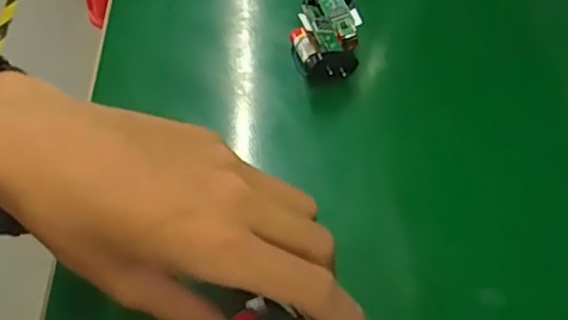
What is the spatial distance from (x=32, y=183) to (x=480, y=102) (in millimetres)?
646

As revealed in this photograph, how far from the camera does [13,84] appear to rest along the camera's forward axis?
242 mm

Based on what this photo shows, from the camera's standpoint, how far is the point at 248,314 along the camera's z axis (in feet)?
0.942

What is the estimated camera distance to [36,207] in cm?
22.5

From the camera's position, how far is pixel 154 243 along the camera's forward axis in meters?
0.223

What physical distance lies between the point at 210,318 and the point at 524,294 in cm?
59.9

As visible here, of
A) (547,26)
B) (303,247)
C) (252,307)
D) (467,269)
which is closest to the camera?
(303,247)

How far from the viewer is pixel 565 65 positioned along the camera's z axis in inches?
28.05

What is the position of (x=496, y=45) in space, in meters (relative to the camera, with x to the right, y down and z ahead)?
(0.248, -0.134, 0.739)

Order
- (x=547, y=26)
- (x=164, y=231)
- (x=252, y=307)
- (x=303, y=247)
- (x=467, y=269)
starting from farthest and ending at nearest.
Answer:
1. (x=467, y=269)
2. (x=547, y=26)
3. (x=252, y=307)
4. (x=303, y=247)
5. (x=164, y=231)

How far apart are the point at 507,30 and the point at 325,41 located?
0.415 meters

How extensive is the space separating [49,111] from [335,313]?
0.135 meters

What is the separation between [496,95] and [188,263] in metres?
0.616

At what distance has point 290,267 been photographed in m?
0.236

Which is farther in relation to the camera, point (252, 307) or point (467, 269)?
point (467, 269)

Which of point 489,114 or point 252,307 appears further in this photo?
point 489,114

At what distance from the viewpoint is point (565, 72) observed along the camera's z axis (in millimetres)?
714

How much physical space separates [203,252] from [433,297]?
2.077ft

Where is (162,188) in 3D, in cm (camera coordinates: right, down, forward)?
(-4.5, 1.0, 23.1)

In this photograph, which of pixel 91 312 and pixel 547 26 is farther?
pixel 547 26

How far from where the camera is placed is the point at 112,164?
0.228m

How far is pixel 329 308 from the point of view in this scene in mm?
243

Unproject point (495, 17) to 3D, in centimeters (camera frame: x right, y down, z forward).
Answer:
(24.3, -16.3, 72.5)
